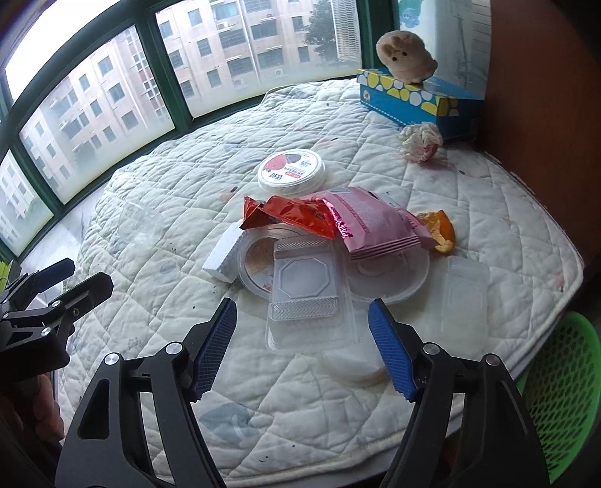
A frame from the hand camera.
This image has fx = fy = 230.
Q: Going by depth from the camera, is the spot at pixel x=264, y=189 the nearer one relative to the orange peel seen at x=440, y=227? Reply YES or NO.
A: NO
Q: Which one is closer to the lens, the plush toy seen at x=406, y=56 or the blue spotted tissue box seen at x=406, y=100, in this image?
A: The plush toy is closer.
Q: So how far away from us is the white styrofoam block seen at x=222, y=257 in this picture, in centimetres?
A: 19.1 cm, roughly.
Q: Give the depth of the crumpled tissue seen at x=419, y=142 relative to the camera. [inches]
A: The crumpled tissue seen at x=419, y=142 sits about 10.4 in away.
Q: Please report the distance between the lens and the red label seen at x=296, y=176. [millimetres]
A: 281 mm from the camera.
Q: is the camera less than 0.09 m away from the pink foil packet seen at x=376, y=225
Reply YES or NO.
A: NO
